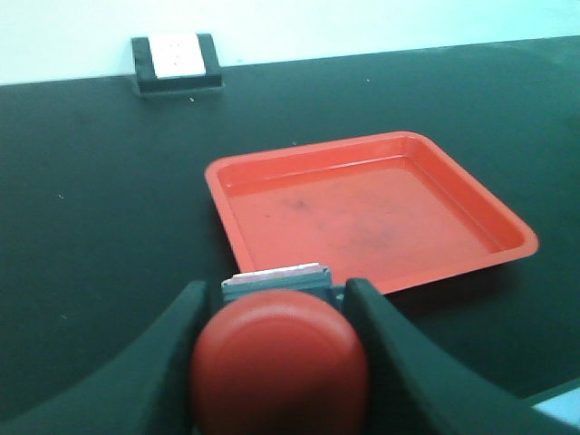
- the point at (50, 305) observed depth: 437 millimeters.
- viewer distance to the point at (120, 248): 500 millimeters.
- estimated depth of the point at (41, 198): 560 millimeters.
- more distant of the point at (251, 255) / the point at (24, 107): The point at (24, 107).
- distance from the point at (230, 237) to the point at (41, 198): 260 millimeters.
